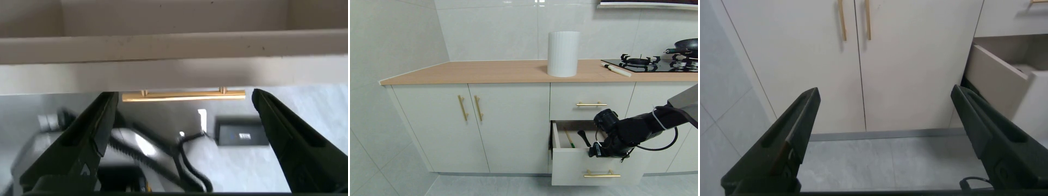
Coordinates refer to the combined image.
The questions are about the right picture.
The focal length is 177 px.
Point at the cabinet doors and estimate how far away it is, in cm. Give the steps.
Position in the image: (906, 65)
Endpoints: (861, 65), (964, 65)
Size in the image = 964 - 861 = 103 px
Physical size ≈ 39.6 cm
Distance from the camera = focal length · physical size / size in the image = 177 · 39.6 / 103 = 68.1 cm
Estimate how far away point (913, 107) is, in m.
0.792
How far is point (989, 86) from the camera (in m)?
0.575
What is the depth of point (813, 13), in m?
0.555
